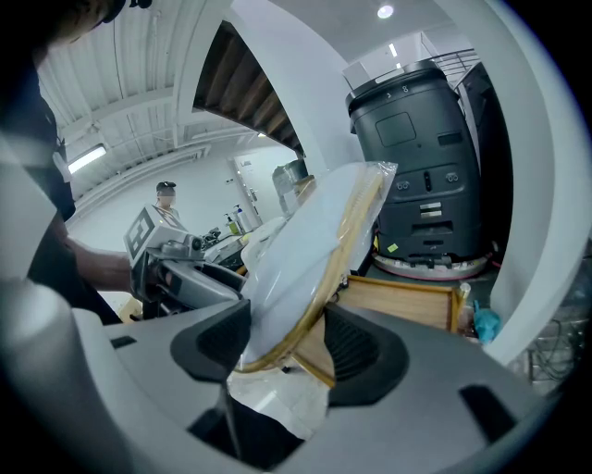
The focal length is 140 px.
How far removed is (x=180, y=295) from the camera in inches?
4.44

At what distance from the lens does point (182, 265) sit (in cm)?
13.4

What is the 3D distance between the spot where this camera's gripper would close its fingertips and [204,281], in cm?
8.0

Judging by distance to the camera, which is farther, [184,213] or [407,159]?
[184,213]

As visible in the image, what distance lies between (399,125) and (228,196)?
310.2 centimetres

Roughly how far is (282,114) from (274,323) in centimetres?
237.5

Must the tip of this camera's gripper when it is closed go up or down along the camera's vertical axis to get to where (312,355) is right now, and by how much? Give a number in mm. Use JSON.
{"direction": "down", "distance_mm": 216}

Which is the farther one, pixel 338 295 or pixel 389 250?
pixel 389 250

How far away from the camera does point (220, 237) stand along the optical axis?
1239 mm

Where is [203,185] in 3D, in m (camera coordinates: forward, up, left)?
(2.542, 1.065, 1.863)

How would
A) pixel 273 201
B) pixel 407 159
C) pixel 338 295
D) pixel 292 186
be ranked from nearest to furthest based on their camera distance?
pixel 338 295
pixel 407 159
pixel 292 186
pixel 273 201

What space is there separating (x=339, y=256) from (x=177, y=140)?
289.1 cm

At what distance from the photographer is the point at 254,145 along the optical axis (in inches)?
124.96

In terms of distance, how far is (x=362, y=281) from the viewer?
1.245 feet

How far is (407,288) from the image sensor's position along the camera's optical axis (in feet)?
0.926

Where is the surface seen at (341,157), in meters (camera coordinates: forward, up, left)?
(0.702, 0.443, -0.278)

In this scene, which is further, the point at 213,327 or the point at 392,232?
the point at 392,232

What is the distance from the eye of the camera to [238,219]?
919mm

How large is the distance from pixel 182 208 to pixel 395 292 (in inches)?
126.47

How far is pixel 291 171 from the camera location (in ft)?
5.644

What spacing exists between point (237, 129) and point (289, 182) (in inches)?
74.09

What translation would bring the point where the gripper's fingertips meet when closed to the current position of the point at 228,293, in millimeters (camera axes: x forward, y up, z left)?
(13, 0, 53)

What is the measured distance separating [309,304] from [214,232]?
1.363 metres

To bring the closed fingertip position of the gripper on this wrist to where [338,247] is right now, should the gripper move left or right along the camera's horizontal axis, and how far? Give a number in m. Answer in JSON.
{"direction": "right", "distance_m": 0.037}

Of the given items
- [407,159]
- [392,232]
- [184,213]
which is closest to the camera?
[407,159]

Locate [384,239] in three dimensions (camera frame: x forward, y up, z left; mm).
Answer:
(708, -15, -520)

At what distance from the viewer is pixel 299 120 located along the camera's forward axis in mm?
569
